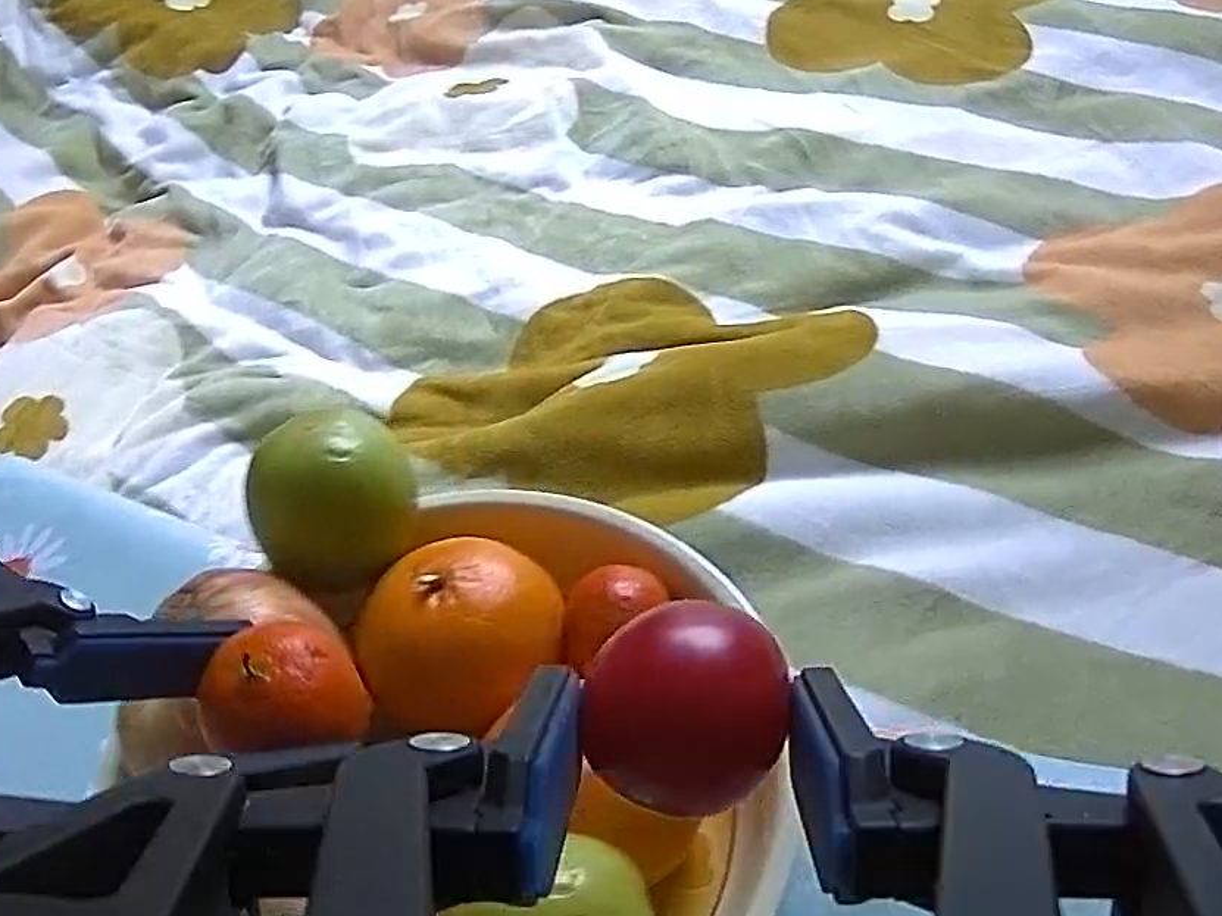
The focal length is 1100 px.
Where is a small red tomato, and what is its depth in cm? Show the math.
Position in the image: (690, 694)
Opposite edges: (672, 813), (699, 601)
Span in pixels = sqrt((699 - 672)^2 + (813 - 601)^2) = 214 px
Real span ≈ 2.8 cm
Depth = focal length * real span / span in pixels = 1100 * 2.8 / 214 = 14.4 cm
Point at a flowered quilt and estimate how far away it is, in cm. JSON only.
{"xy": [1122, 362], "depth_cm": 62.6}
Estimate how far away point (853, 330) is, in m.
0.665
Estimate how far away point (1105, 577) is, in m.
0.537
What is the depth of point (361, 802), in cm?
8.7
